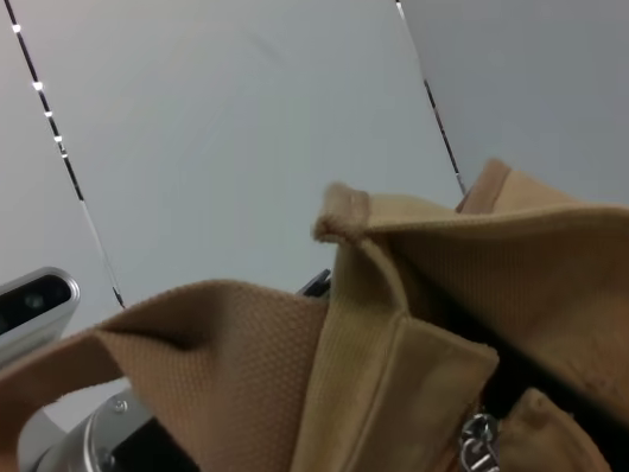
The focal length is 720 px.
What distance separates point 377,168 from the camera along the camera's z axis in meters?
0.804

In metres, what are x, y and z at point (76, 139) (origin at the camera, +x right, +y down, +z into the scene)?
(-0.230, -0.094, 0.700)

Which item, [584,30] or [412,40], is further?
[412,40]

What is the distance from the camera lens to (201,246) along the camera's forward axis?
29.01 inches

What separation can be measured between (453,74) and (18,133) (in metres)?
0.447

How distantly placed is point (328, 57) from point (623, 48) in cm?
31.7

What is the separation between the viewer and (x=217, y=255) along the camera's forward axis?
2.435 feet

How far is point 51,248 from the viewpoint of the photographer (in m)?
0.689

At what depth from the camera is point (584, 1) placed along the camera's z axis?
59.7cm

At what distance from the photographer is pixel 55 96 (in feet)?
2.281

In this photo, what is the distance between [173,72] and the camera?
73.4cm

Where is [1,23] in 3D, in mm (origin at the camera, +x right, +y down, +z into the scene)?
(-293, -200, 681)

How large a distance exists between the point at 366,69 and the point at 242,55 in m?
0.141

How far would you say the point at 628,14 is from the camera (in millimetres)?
562

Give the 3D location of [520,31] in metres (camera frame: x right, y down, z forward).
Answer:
(0.192, -0.192, 0.674)

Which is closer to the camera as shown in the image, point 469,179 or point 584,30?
point 584,30

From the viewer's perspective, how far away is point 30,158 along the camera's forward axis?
2.249 feet

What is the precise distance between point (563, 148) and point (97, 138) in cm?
44.7

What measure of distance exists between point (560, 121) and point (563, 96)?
0.024m

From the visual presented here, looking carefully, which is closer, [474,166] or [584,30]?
[584,30]

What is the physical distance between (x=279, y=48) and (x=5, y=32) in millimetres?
268
